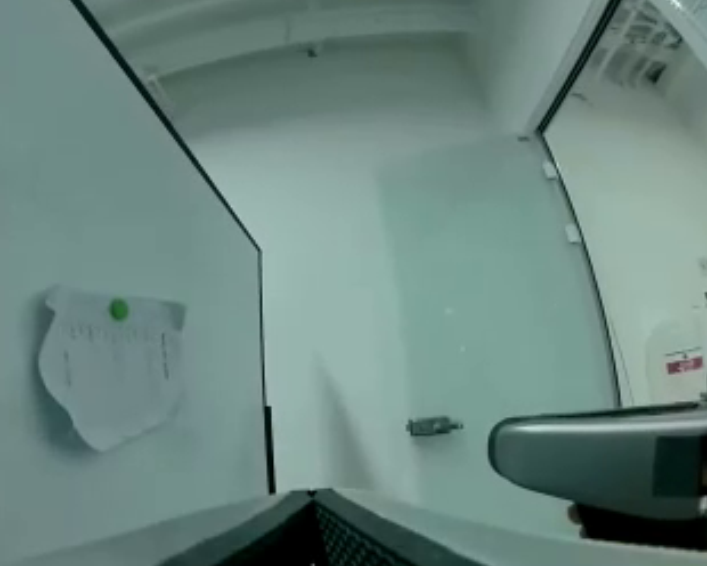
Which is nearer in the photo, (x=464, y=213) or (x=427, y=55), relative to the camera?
(x=464, y=213)

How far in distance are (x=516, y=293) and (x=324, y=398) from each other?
0.99m

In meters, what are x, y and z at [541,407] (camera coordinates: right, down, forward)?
(0.840, 0.524, 1.390)

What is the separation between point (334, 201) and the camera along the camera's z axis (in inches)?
71.87

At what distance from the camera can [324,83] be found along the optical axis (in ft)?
7.17

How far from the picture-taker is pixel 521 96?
5.667ft

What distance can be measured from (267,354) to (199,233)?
36.64 inches

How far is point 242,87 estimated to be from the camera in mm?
2197

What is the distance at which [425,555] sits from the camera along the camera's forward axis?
0.196 feet

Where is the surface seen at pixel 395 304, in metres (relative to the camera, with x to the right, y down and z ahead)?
(0.199, 0.100, 1.620)

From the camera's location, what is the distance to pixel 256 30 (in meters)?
1.93

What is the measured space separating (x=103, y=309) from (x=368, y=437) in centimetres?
129.7

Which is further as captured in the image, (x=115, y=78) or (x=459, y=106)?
(x=459, y=106)

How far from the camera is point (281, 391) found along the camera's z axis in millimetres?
1504

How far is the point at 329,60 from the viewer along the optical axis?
228.0 cm

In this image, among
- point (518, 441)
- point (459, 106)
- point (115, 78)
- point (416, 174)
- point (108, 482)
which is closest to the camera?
point (518, 441)

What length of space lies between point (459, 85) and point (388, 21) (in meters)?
0.61

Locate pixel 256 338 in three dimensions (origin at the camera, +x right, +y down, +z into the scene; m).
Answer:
(-0.314, 0.180, 1.077)

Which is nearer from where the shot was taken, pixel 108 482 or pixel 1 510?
pixel 1 510

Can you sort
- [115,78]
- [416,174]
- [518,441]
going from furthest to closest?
[416,174] > [115,78] > [518,441]

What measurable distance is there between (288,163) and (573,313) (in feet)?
5.44

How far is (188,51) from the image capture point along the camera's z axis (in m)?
1.88

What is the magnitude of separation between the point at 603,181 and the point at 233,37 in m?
2.23
